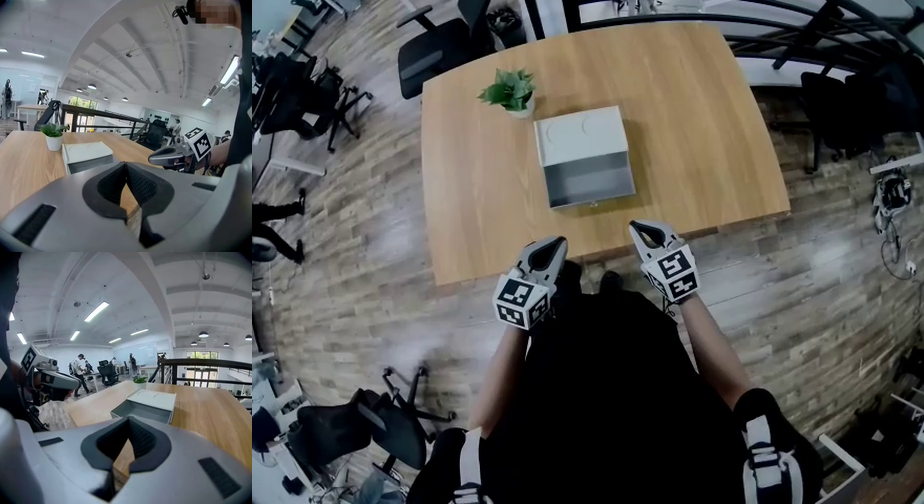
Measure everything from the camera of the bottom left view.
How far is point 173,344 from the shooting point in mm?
4427

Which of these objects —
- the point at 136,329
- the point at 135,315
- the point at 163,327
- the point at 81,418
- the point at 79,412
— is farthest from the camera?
the point at 136,329

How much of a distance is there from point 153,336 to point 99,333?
3852 millimetres

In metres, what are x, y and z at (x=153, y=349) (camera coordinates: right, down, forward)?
(1.818, -1.972, 4.712)

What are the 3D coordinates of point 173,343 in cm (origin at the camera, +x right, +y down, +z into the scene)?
(319.1, -235.9, 430.8)

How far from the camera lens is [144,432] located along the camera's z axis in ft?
0.213

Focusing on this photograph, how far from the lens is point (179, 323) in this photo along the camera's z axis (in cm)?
327.3

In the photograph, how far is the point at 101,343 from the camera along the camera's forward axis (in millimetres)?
5922

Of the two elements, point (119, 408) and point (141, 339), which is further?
point (141, 339)

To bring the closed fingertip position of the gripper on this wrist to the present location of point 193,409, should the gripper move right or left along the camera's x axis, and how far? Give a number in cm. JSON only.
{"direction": "right", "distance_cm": 37.5}

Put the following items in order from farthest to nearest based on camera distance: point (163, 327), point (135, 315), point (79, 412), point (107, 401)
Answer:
point (163, 327)
point (135, 315)
point (107, 401)
point (79, 412)

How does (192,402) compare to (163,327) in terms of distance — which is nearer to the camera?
(192,402)

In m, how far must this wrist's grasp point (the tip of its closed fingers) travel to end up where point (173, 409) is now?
0.256

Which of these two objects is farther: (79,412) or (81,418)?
(79,412)

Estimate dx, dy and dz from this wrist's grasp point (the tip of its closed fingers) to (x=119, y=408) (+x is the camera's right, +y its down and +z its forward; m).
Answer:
(-0.032, 0.099, 0.249)

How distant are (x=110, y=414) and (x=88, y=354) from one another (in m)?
6.183

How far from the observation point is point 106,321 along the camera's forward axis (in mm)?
3645

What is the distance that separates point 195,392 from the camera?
0.453 m

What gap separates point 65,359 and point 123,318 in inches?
183.83

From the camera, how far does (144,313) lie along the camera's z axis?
3155mm

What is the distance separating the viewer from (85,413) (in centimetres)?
39.7

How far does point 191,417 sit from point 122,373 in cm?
589.8

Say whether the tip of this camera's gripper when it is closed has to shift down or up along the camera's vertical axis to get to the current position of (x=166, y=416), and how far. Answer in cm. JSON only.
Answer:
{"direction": "down", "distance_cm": 11.4}

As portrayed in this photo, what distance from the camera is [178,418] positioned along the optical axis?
0.899 ft

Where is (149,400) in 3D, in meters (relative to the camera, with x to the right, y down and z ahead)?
(0.116, 0.112, 0.351)

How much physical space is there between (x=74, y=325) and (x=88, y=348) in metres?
2.304

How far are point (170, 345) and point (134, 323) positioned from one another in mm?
2809
